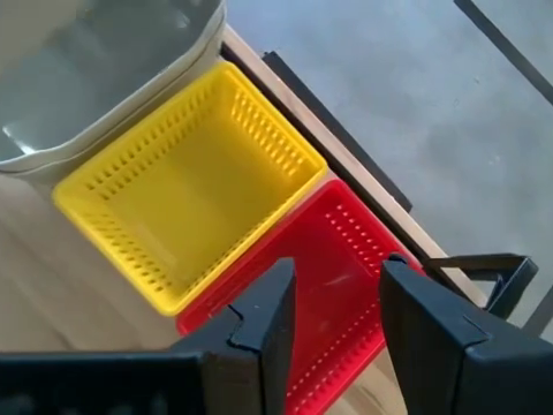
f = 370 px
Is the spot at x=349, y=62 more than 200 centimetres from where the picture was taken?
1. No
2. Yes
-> 1
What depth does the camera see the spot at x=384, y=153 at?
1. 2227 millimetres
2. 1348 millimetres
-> 2
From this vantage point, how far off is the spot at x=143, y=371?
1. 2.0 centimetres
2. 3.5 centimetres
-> 2
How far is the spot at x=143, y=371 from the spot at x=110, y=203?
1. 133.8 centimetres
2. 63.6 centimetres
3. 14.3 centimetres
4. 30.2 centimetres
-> 4
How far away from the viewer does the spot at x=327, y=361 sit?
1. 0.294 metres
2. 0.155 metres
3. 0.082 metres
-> 1
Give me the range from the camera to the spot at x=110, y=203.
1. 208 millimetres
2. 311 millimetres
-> 2
